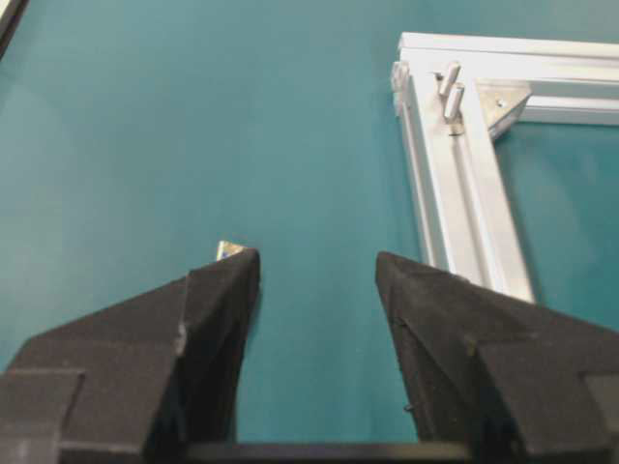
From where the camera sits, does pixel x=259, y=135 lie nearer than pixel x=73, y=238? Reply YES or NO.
NO
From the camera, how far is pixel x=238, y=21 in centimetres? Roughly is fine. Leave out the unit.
33
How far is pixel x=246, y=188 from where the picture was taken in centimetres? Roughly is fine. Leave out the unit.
27
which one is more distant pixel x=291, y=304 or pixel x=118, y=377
pixel x=291, y=304
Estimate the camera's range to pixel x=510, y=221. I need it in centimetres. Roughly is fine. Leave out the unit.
24
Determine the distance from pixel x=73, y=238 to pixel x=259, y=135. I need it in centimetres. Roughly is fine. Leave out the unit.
9
